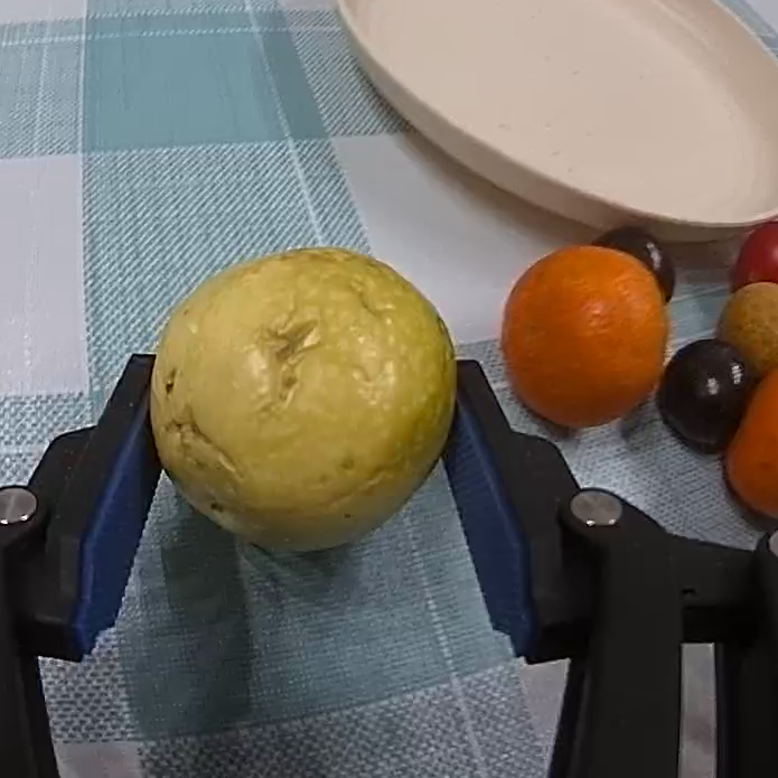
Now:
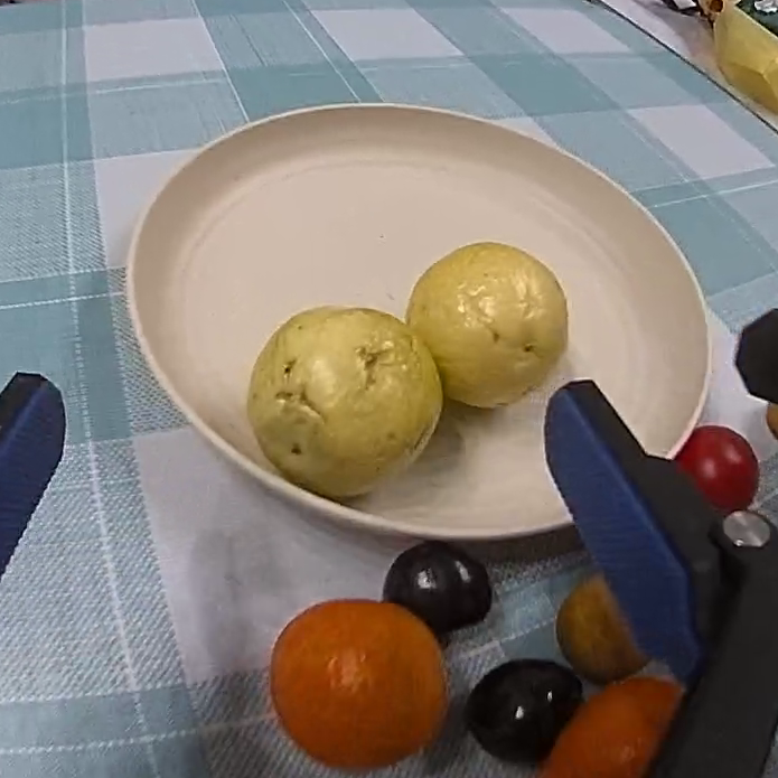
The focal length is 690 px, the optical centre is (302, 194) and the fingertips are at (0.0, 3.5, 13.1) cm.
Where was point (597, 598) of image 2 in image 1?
[760, 293]
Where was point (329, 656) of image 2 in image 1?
[580, 289]
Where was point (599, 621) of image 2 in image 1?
[767, 310]
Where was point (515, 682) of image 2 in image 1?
[700, 361]
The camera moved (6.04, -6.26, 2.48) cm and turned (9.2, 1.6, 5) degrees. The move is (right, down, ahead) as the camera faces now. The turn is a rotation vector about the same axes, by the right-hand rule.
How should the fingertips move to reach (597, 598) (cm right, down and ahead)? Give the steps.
Same point in image 1: (760, 293)
Lens distortion: too large to triangulate
Depth by eye ≈ 15.0 cm
Right of the camera ≈ 8.0 cm
Down from the camera ≈ 10.9 cm
Offset = (right, down, depth) - fingertips = (8.0, 10.9, 15.0) - (0.0, 3.5, 13.1) = (8.0, 7.4, 1.9) cm
Between the fingers? no
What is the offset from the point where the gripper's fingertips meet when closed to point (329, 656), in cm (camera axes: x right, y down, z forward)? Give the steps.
Same point in image 1: (580, 289)
Lens distortion: too large to triangulate
Depth by eye ≈ 12.9 cm
Right of the camera ≈ 0.6 cm
Down from the camera ≈ 10.3 cm
Offset = (right, down, depth) - fingertips = (0.6, 10.3, 12.9) - (0.0, 3.5, 13.1) = (0.6, 6.8, -0.2) cm
Between the fingers? no
